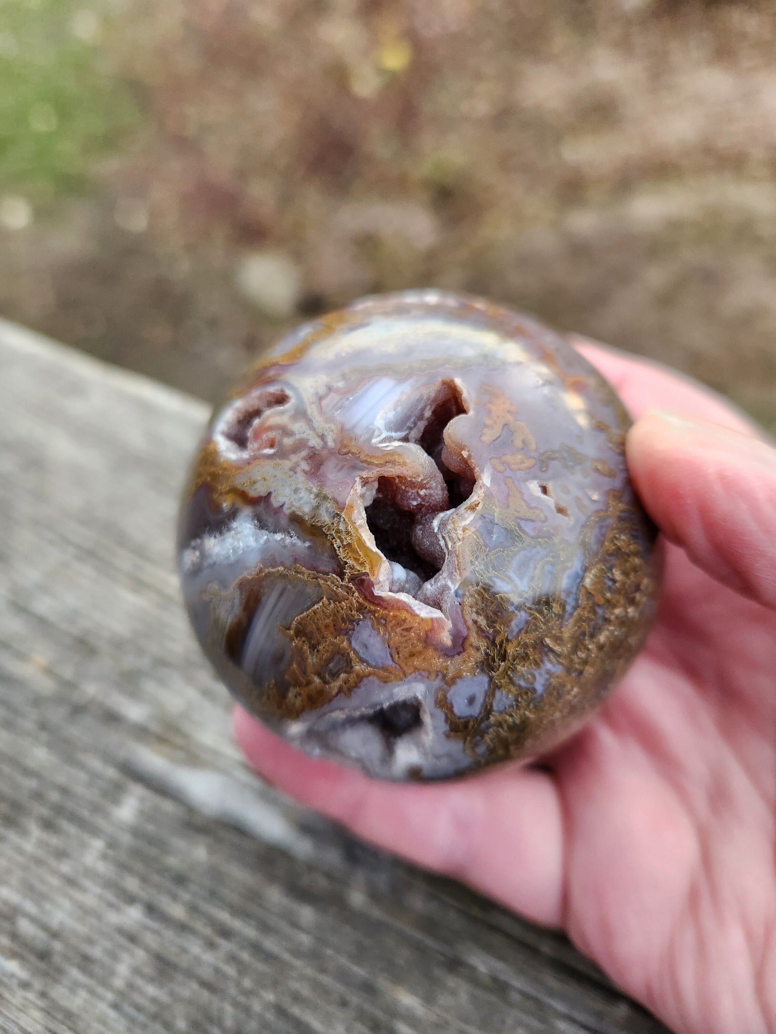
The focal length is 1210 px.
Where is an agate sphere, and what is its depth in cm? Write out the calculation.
Pixel: (419, 539)
Edges: (402, 295), (436, 774)
Size in pixels = sqrt((436 - 402)^2 + (774 - 295)^2) = 480 px
Real size ≈ 7.4 cm
Depth = focal length * real size / size in pixels = 1210 * 7.4 / 480 = 18.7 cm
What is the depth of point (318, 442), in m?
0.184
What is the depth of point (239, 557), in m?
0.187
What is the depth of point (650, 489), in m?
0.194
